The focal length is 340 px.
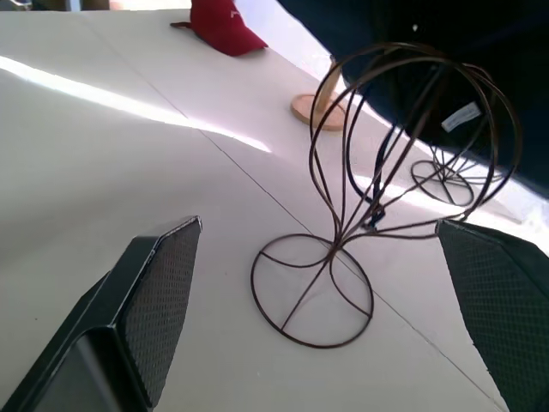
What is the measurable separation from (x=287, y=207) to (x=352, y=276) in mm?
109

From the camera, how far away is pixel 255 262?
32.7cm

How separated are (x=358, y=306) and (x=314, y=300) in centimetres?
4.6

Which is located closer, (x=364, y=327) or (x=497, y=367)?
(x=497, y=367)

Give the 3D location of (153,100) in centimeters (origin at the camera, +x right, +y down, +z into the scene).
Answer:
(-16.9, -15.3, 49.2)

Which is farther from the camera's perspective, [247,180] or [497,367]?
[247,180]

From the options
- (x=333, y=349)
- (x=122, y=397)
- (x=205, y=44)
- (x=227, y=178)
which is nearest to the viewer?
(x=122, y=397)

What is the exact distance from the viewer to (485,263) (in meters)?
0.080

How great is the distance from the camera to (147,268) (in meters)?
0.068

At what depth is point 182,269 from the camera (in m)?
0.088

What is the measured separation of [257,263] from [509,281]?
0.877ft

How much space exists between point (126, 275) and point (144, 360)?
0.67 inches

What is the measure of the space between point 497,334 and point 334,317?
0.248 metres

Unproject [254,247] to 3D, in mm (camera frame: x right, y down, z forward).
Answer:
(-16, 42, 343)

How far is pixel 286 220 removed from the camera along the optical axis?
384mm

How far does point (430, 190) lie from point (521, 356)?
51.0 centimetres

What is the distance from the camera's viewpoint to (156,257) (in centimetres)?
7.2

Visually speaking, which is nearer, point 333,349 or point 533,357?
point 533,357

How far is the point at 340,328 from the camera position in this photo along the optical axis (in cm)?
30.5

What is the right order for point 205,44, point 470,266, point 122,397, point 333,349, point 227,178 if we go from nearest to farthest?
point 122,397 → point 470,266 → point 333,349 → point 227,178 → point 205,44

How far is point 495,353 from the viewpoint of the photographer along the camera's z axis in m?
0.075

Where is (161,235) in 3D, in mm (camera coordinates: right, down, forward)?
(-25, 7, 79)

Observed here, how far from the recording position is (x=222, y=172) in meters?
0.419
